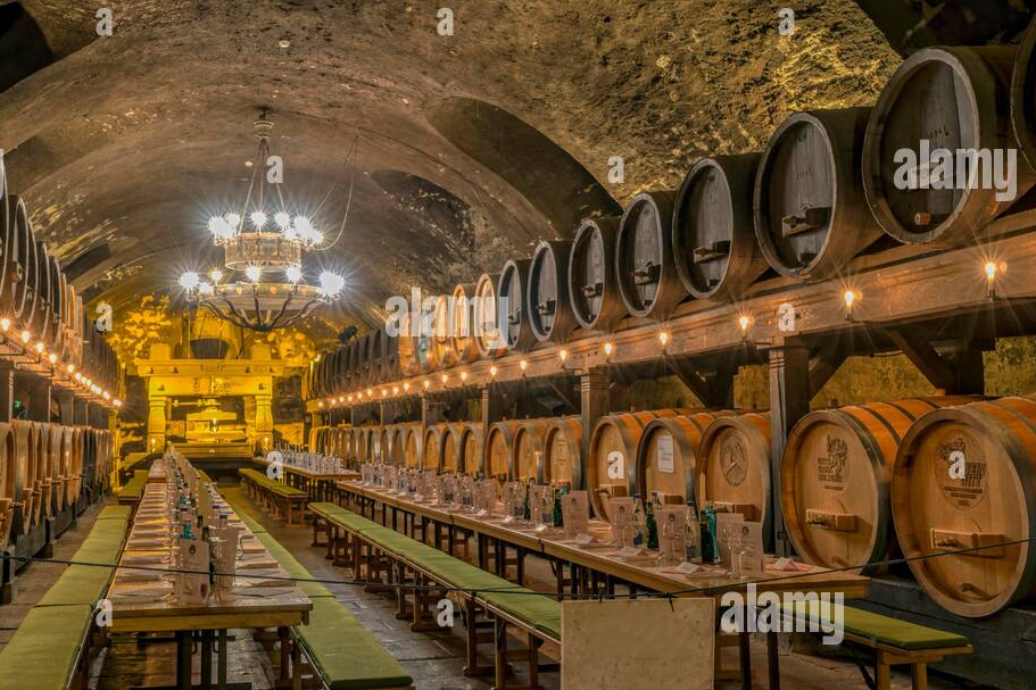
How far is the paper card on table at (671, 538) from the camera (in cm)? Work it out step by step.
Opposite edges: (670, 504), (673, 565)
Physical size ≈ 24.9 cm
Apparent size = sqrt((673 - 670)^2 + (565 - 504)^2) = 61 px
Focal length ≈ 950 px
Distance = focal length * physical size / apparent size = 950 * 24.9 / 61 = 387.8 cm
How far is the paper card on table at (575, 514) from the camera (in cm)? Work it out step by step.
Opposite edges: (574, 491), (576, 537)
Physical size ≈ 23.3 cm
Apparent size = sqrt((576 - 574)^2 + (537 - 491)^2) = 46 px
Distance = focal length * physical size / apparent size = 950 * 23.3 / 46 = 481.2 cm
